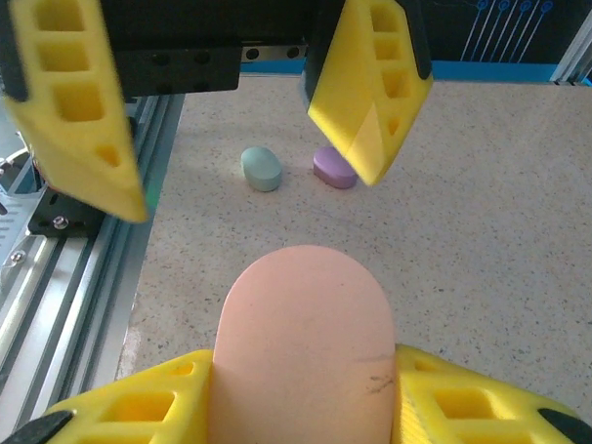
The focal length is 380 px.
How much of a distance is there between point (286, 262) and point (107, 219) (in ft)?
1.263

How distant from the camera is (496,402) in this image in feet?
0.213

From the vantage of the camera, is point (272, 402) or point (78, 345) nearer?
point (272, 402)

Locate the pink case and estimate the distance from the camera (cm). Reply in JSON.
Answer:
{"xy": [304, 351], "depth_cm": 8.1}

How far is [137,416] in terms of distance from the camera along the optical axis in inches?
2.78

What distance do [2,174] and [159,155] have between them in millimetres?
178

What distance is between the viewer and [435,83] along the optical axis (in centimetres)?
63.3

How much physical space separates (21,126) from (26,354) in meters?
0.306

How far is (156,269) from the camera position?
1.233 ft

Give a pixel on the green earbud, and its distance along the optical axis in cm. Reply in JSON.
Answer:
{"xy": [262, 169], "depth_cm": 44.1}

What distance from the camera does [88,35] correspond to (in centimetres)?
9.9

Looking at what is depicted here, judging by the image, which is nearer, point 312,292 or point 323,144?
point 312,292

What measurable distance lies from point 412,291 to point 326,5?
29.8 centimetres

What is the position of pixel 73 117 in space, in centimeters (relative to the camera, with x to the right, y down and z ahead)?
(-6.0, -2.8, 10.2)

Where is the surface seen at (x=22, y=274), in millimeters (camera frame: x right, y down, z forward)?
(-263, 51, 364)

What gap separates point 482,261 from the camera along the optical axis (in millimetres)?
404

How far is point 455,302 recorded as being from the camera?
369 mm

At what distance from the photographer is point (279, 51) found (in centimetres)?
15.8
